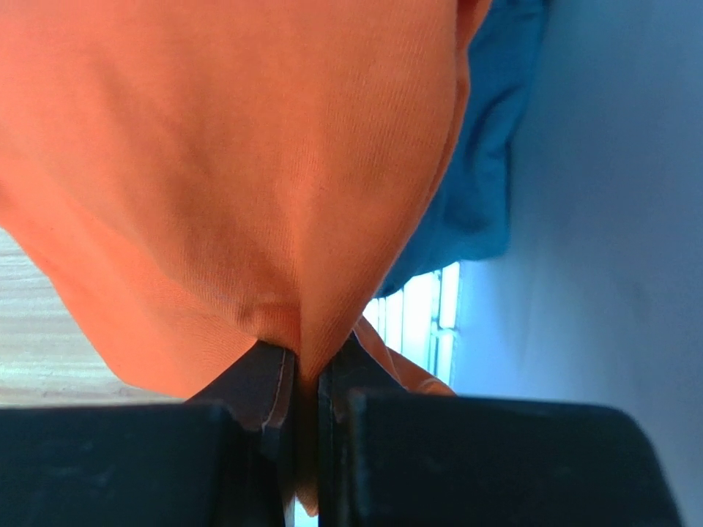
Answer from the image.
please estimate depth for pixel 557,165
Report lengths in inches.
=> Approximately 6.7 in.
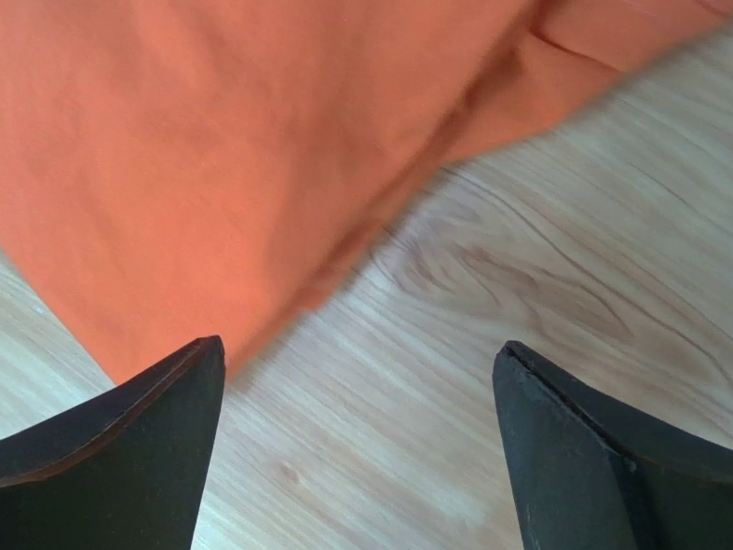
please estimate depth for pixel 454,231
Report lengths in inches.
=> Approximately 7.3 in.
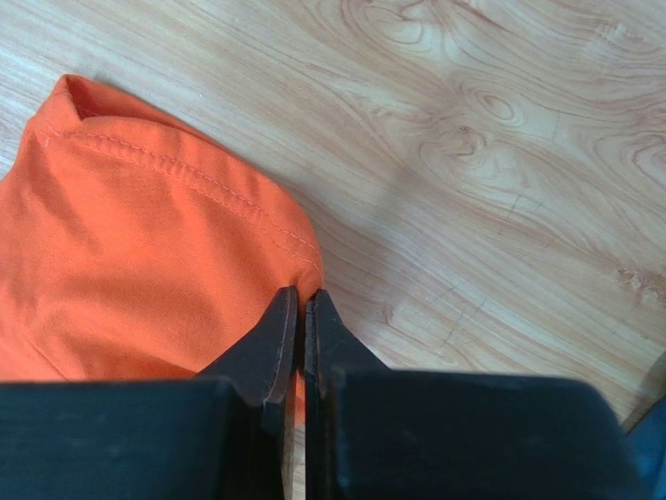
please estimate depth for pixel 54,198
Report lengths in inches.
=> Approximately 6.5 in.
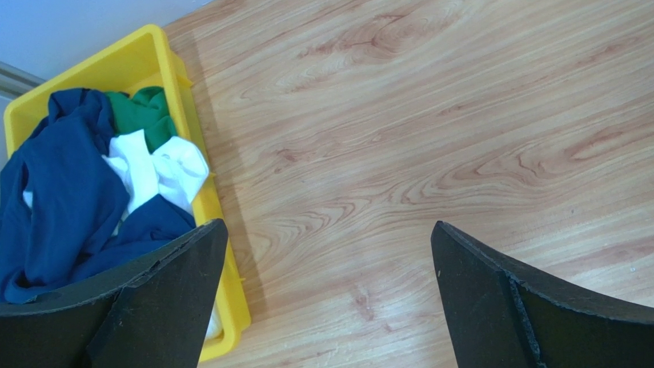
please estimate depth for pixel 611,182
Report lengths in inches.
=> Approximately 12.8 in.
